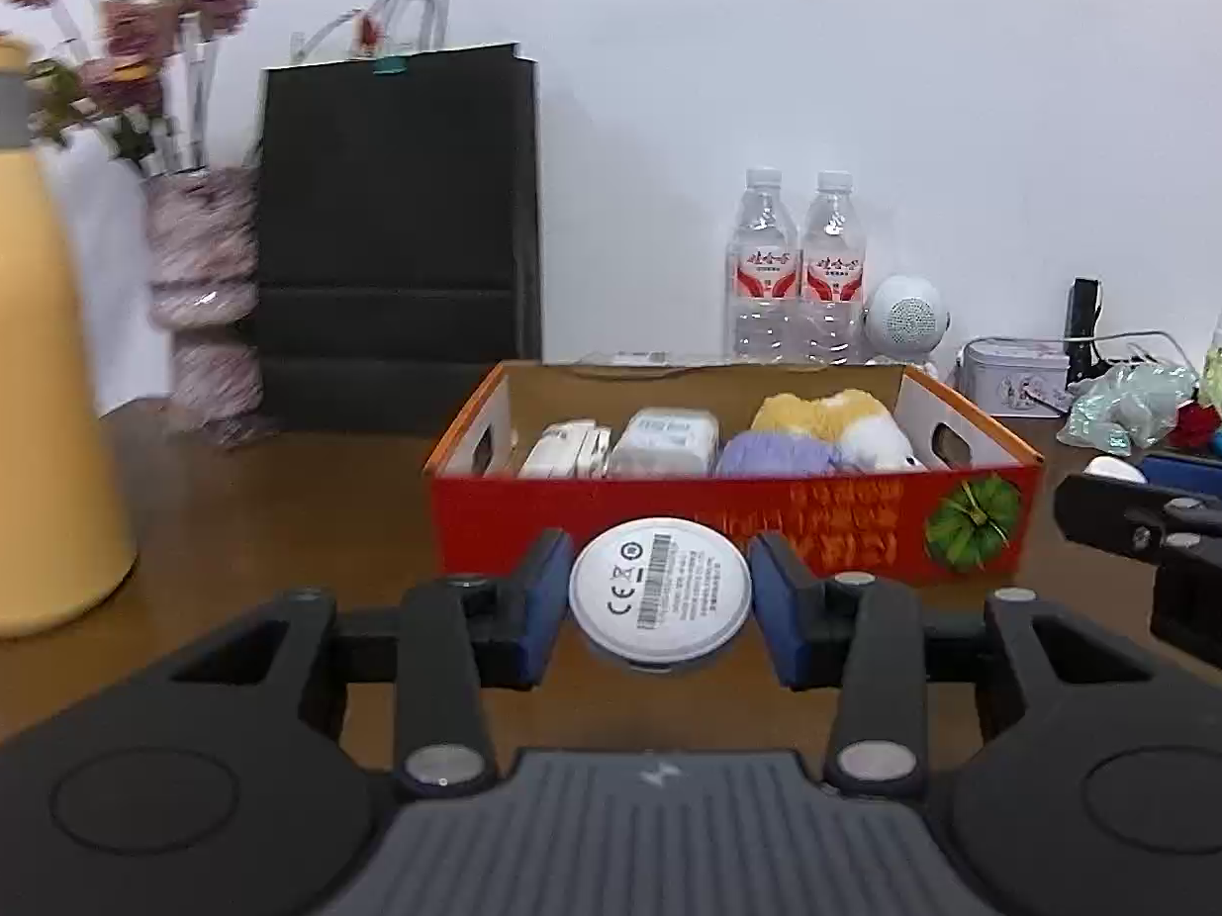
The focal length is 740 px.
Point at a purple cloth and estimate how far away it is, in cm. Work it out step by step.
Position in the image: (781, 450)
Edge pixels: (722, 453), (833, 455)
Span in pixels = sqrt((833 - 722)^2 + (455 - 453)^2) = 111 px
Actual span: about 7.5 cm
Depth = focal length * actual span / span in pixels = 740 * 7.5 / 111 = 50.0 cm
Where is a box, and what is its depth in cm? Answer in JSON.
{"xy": [957, 521], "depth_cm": 37.2}
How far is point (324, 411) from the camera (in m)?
0.61
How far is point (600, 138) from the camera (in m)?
0.68
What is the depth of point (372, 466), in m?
0.54
